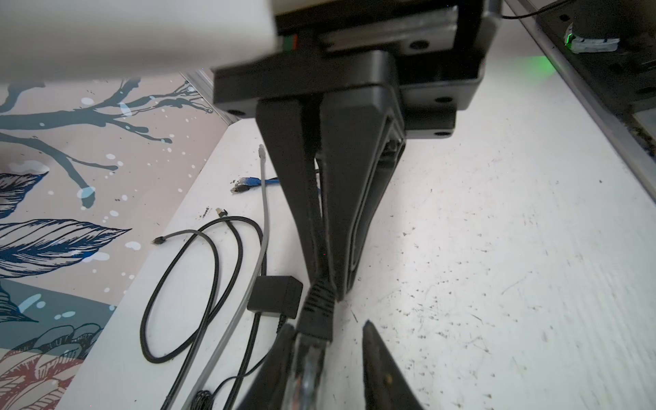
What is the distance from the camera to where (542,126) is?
21.8 centimetres

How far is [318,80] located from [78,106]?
2.217 feet

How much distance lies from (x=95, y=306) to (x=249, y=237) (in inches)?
14.86

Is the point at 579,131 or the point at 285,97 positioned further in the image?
the point at 579,131

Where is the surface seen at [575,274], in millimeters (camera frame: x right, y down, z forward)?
(164, 46, 151)

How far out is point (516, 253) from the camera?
0.174 m

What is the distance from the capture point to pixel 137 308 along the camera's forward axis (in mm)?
403

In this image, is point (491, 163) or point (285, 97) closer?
point (285, 97)

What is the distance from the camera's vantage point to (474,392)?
14.4 centimetres

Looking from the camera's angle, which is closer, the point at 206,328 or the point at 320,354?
the point at 320,354

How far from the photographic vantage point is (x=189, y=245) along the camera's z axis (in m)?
0.434

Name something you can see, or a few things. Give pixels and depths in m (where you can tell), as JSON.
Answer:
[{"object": "clear plug", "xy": [308, 366]}, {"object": "counter", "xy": [497, 248], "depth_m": 0.182}, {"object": "black cable", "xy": [316, 316]}]

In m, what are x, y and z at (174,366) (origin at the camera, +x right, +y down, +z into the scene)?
(-0.188, 0.192, 0.284)

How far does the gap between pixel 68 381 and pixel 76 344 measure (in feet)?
0.181

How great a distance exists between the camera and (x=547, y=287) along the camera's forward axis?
0.507 feet

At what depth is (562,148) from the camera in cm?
19.9

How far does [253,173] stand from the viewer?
0.468 m

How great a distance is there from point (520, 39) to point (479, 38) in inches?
13.63
